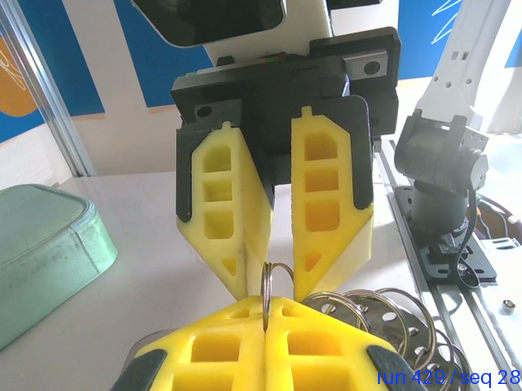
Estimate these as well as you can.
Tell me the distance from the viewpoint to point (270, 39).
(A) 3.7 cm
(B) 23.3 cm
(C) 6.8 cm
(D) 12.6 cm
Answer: (D) 12.6 cm
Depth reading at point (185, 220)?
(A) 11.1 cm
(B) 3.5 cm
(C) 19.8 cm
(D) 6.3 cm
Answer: (A) 11.1 cm
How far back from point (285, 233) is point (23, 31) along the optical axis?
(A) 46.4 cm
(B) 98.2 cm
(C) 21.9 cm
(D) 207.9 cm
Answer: (C) 21.9 cm
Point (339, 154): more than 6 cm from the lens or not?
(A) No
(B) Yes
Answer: (B) Yes
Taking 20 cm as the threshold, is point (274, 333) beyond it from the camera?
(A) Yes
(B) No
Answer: (B) No
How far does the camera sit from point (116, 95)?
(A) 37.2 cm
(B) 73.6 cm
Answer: (B) 73.6 cm
